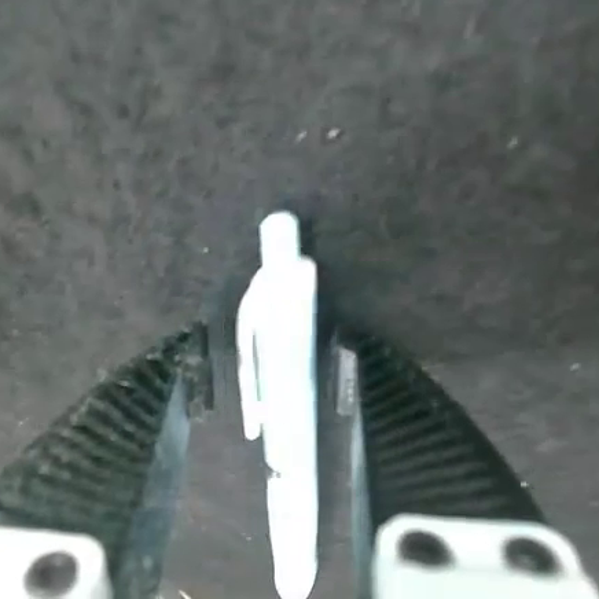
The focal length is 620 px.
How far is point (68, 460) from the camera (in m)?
0.093
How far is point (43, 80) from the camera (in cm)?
9.5
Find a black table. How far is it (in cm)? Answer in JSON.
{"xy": [35, 105], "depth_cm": 10.0}
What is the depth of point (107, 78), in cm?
9.2
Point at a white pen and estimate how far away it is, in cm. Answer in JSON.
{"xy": [283, 393], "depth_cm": 12.4}
